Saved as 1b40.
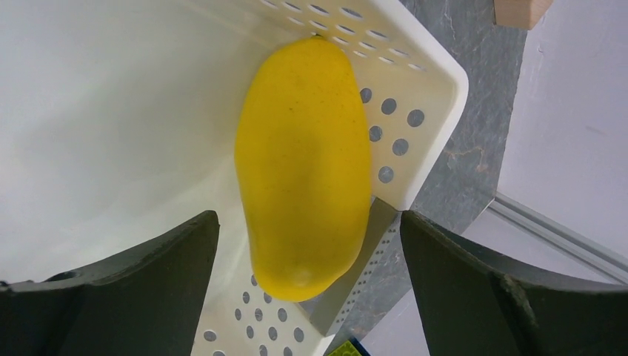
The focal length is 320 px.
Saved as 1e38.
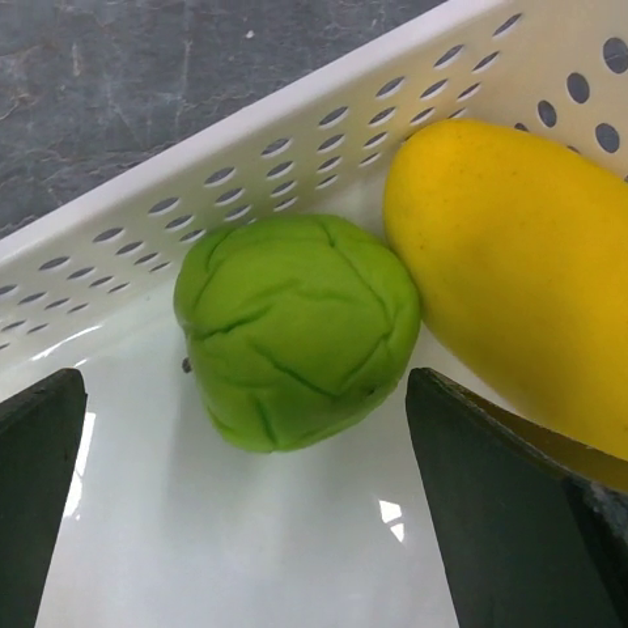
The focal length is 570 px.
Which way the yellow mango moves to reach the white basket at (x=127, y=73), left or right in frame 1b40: left.
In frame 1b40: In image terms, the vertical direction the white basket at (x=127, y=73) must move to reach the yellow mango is down.
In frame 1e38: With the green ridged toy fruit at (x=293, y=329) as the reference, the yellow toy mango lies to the right in the picture.
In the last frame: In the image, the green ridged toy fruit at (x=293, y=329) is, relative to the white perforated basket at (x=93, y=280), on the right.
